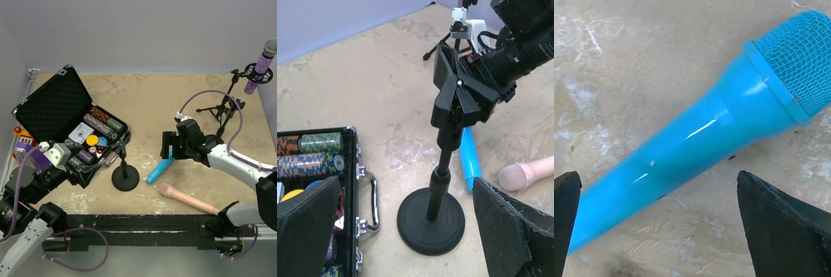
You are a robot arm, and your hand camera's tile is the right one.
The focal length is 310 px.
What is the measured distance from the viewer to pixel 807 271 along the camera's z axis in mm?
84

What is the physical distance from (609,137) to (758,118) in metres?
0.108

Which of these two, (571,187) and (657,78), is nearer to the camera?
(571,187)

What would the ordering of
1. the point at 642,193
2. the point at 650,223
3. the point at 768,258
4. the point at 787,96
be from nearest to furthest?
1. the point at 768,258
2. the point at 787,96
3. the point at 642,193
4. the point at 650,223

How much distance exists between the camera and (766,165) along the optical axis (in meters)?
0.193

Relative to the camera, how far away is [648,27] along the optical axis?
0.602 ft

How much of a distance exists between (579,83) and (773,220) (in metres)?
0.154

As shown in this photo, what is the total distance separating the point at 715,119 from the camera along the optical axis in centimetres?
15.0

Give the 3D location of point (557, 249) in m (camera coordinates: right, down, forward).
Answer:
(-0.053, 0.044, 0.116)

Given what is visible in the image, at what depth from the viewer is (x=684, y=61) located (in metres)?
0.185

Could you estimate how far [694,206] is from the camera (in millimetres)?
209

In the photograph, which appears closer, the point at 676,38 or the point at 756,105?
the point at 756,105

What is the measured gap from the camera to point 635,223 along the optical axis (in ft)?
0.725

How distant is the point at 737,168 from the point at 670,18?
0.099 metres

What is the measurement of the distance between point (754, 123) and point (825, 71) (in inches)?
1.42

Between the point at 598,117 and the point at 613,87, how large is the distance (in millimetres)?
24

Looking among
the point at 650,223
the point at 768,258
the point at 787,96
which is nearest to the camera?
the point at 768,258

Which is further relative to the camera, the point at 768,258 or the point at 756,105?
the point at 756,105

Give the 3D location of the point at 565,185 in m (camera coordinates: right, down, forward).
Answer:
(-0.054, 0.020, 0.125)

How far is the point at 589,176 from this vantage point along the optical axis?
0.714 ft

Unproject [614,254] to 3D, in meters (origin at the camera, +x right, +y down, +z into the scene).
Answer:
(-0.060, 0.089, 0.231)

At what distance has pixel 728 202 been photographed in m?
0.204
